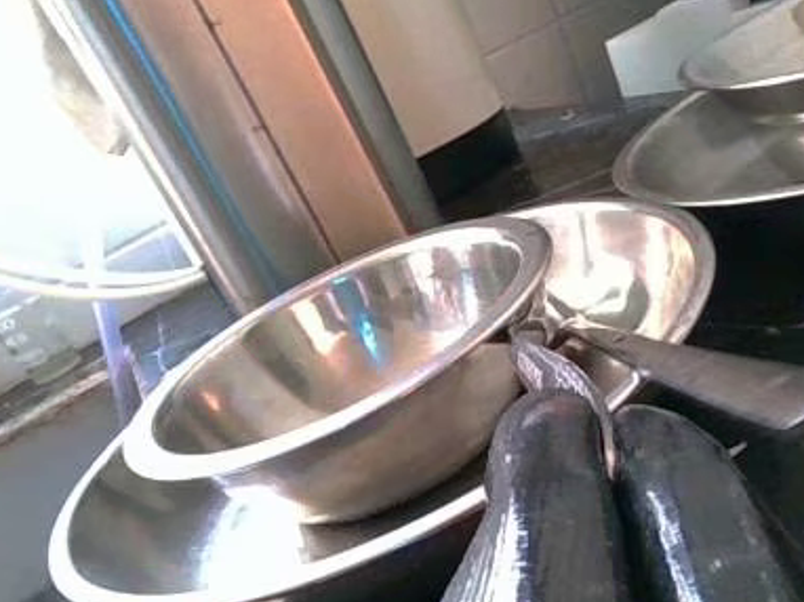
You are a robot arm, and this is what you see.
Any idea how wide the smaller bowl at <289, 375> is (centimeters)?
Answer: 8.7 centimeters
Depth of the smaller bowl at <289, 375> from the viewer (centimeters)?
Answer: 24.8 centimeters
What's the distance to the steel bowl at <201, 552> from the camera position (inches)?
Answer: 9.0 inches
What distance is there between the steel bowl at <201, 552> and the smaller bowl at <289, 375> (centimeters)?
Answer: 5.5 centimeters
